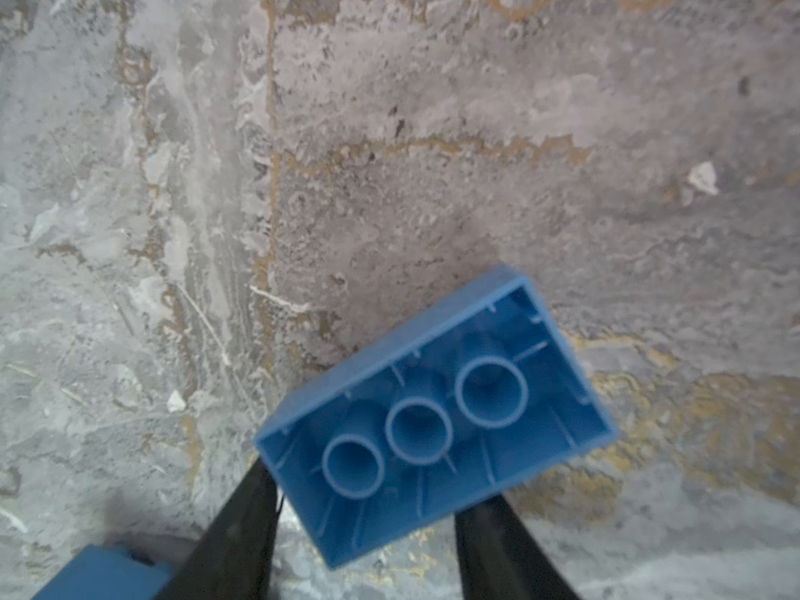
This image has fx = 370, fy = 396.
sideways offset of the blue lego near (101, 575) from fingertips: Left by 7.6 cm.
camera depth of the blue lego near (101, 575): 10.7 cm.
